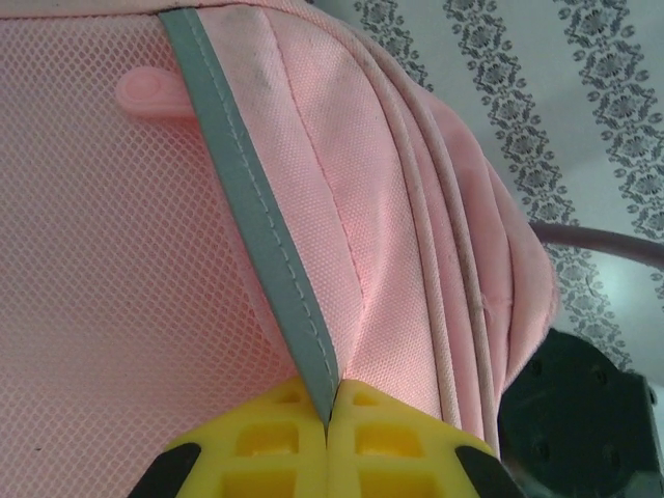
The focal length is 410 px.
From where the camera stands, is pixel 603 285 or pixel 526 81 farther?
pixel 603 285

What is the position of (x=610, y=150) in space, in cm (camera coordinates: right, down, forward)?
(41.5, -14.8, 58.7)

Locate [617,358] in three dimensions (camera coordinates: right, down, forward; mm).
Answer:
(520, 188, 717)

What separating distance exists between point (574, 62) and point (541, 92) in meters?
0.05

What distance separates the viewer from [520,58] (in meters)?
0.60

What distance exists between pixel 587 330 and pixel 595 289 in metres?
0.09

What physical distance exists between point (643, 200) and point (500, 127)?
232 millimetres

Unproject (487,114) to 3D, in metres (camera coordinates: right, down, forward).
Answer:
(0.262, -0.223, 0.658)

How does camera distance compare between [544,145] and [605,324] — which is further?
[605,324]

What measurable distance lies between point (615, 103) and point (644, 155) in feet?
0.28

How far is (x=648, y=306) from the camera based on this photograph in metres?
0.65

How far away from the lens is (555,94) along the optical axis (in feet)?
1.95

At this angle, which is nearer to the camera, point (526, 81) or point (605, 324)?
point (526, 81)

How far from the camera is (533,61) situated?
59.1 cm

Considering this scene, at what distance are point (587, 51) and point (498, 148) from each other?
6.86 inches

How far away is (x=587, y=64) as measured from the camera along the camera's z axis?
0.56m

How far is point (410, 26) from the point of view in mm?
662

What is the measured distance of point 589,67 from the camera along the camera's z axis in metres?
0.56

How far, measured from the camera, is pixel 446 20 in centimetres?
62.9

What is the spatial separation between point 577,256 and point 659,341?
0.19 meters

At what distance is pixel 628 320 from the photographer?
2.226 feet
